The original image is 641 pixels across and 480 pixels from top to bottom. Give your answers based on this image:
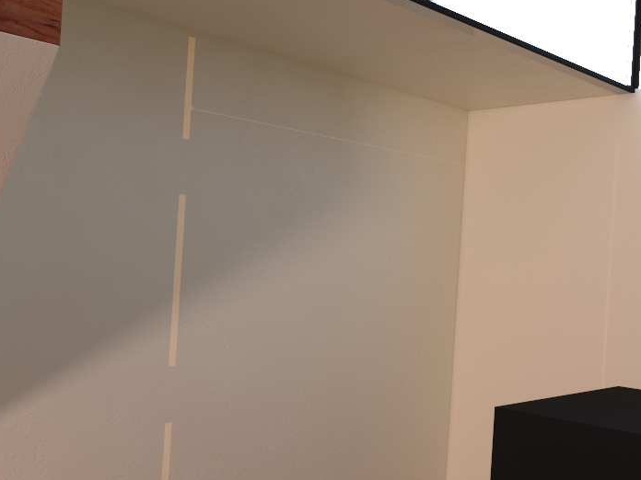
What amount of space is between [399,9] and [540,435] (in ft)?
4.22

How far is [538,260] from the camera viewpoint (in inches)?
139

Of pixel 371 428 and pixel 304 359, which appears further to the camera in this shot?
pixel 371 428

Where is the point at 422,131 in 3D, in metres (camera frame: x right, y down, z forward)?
(0.45, -0.48, 3.61)

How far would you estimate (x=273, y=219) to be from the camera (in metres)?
3.00

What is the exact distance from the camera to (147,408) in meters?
2.65

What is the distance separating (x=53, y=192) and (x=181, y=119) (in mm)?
519

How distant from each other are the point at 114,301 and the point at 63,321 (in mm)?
178

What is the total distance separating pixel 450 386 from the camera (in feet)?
12.5

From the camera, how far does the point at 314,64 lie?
3119 mm

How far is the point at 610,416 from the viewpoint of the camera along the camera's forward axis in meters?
2.28

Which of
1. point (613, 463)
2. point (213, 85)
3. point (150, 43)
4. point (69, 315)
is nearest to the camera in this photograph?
point (613, 463)

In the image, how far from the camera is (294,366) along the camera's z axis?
3.10 meters

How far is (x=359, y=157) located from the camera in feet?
10.9

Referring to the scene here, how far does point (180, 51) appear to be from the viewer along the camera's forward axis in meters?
2.72

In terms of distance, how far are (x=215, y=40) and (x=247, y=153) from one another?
0.40 metres

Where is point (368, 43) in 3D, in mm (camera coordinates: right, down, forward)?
(164, -665, 2782)

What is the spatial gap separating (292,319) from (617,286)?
1.32 meters

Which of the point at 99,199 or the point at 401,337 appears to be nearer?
the point at 99,199

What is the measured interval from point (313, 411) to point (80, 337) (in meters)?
1.06

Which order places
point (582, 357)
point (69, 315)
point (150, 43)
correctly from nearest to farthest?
point (69, 315) < point (150, 43) < point (582, 357)

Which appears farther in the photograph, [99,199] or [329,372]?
[329,372]

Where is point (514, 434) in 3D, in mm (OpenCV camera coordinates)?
(554, 557, 2304)
